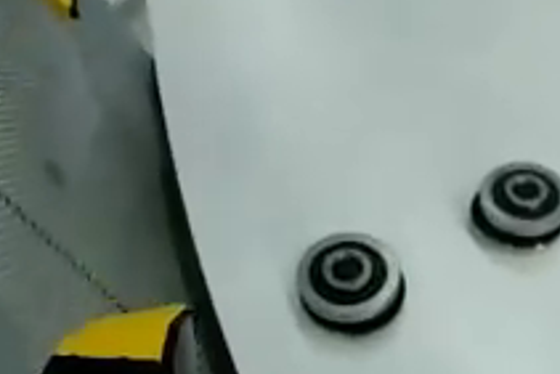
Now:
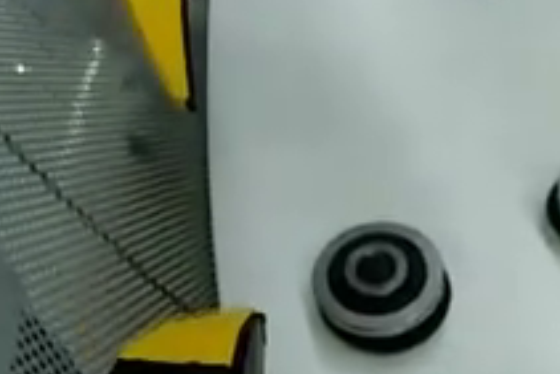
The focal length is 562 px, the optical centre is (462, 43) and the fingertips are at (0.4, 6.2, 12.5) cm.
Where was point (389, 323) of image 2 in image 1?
[361, 310]
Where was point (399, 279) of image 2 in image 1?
[366, 276]
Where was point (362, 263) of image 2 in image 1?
[336, 265]
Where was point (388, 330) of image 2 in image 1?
[360, 316]
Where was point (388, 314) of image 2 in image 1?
[359, 304]
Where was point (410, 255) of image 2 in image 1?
[372, 258]
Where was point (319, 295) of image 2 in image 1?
[302, 291]
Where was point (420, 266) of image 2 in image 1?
[381, 265]
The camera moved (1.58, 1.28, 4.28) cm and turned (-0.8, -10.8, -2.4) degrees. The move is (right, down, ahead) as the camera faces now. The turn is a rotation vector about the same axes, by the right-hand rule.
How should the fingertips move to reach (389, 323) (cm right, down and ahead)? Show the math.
In image 1: (361, 310)
Lens distortion: too large to triangulate
Depth: about 14.8 cm
Right of the camera: about -2.1 cm
Down from the camera: about 8.1 cm
Offset = (right, down, depth) - fingertips = (-2.1, 8.1, 14.8) - (0.4, 6.2, 12.5) = (-2.5, 1.9, 2.3) cm
Is that point where the fingertips would close? no
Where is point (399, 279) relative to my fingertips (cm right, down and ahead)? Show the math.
In image 1: (366, 276)
Lens distortion: too large to triangulate
Depth: about 15.9 cm
Right of the camera: about -1.9 cm
Down from the camera: about 7.2 cm
Offset = (right, down, depth) - fingertips = (-1.9, 7.2, 15.9) - (0.4, 6.2, 12.5) = (-2.3, 1.0, 3.4) cm
Is that point where the fingertips would close? no
